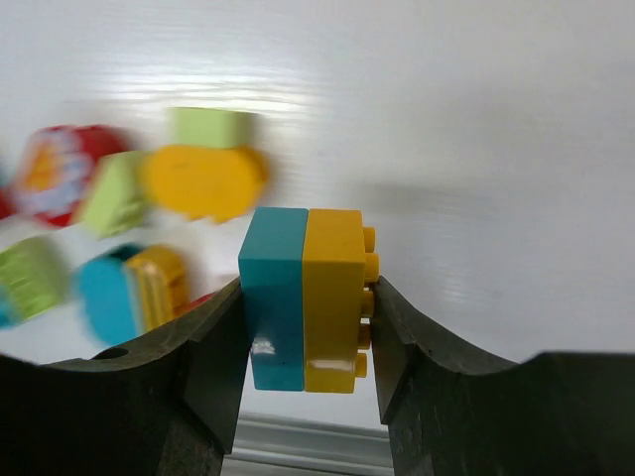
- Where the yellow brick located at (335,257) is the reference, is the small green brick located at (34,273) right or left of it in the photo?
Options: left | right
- left
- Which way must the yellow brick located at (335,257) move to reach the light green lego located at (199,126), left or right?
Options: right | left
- left
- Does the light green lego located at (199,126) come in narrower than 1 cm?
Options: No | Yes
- No
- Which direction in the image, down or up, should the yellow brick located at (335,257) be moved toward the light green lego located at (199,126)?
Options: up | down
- up
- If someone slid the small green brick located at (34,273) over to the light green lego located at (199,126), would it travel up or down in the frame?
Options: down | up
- up
